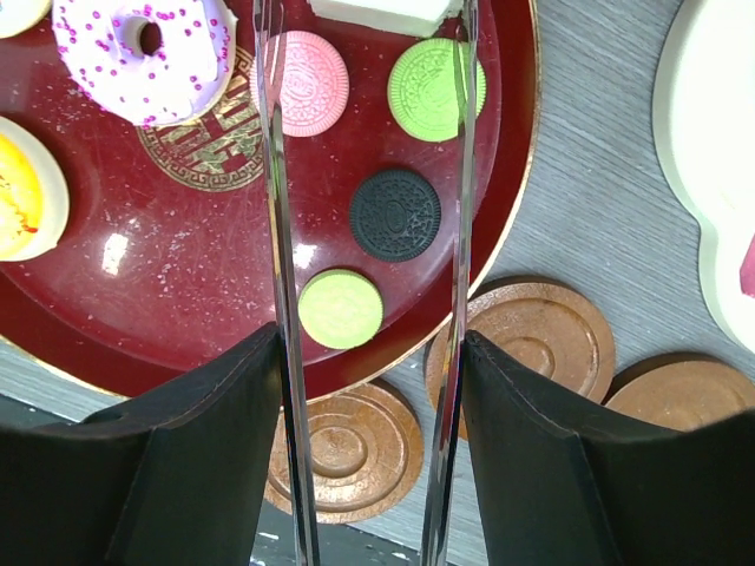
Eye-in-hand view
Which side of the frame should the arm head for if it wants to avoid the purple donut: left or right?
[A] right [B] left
[A] right

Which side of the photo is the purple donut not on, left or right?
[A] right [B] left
[A] right

